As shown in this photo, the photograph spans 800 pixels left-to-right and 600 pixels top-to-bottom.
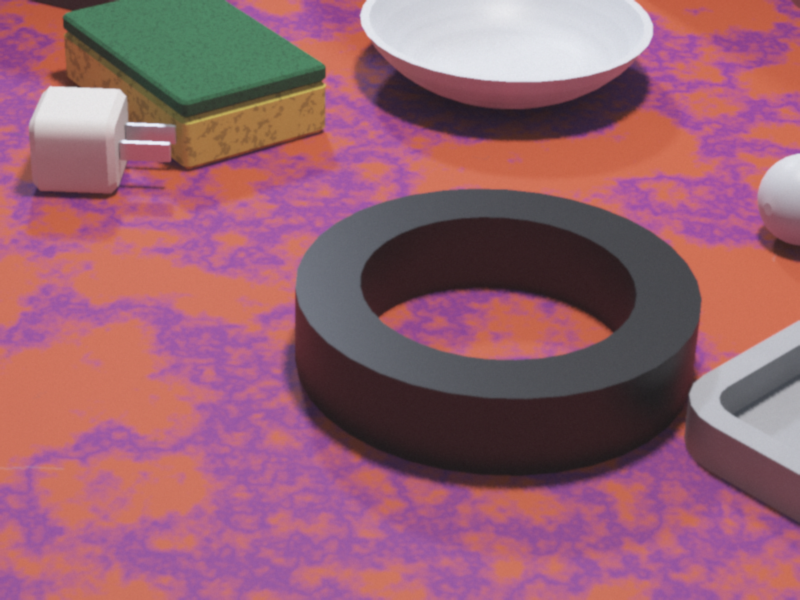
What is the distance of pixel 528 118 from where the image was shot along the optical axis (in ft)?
2.19

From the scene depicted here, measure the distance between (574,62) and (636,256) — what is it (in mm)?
177

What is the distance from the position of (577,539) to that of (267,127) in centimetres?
22.4

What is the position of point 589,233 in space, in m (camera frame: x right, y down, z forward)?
(0.055, -0.019, 0.550)

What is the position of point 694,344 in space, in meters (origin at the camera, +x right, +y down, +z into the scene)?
(0.079, 0.012, 0.513)

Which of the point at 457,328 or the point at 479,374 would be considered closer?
the point at 479,374

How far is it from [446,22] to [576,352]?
25.2cm

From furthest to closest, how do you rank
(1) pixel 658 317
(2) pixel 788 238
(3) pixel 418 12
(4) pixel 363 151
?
(3) pixel 418 12, (4) pixel 363 151, (2) pixel 788 238, (1) pixel 658 317

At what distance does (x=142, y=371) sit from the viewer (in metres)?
0.53

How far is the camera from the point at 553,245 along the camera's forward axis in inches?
21.92

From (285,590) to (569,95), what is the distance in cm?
26.3

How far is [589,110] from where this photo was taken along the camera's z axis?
67.6 centimetres

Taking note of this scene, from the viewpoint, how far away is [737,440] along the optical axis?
48.3 centimetres

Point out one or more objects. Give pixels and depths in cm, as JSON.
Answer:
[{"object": "bowl", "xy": [508, 46], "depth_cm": 71.1}, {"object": "sponge", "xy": [198, 74], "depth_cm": 63.2}]

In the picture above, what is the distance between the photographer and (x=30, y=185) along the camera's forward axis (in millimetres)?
616

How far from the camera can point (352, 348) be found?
495mm

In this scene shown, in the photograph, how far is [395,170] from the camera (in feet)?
2.07

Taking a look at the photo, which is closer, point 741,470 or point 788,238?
point 741,470
